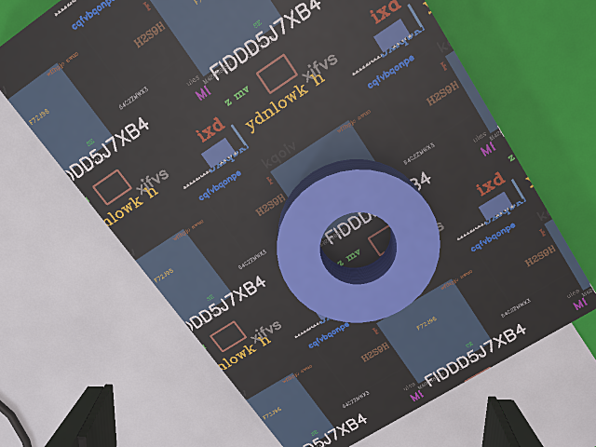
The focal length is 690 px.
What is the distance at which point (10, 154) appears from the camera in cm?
30.8

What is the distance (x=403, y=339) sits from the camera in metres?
0.320

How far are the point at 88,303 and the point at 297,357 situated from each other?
10.4 cm

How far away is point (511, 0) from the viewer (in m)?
0.290

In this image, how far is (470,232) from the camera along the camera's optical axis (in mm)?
304

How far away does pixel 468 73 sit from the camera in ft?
0.980

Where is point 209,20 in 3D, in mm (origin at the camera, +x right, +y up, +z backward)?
(-36, 81, -276)

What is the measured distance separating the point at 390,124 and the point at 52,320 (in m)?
0.187

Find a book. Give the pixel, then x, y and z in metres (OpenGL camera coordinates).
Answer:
(228, 156), at (-0.030, 0.028, -0.293)

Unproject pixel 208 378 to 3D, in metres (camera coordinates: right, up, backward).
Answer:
(-0.045, -0.078, -0.344)

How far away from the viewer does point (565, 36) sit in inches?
11.58

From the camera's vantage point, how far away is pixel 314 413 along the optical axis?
333 mm

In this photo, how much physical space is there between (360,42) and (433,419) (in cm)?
19.3

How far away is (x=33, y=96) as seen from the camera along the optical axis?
0.935ft
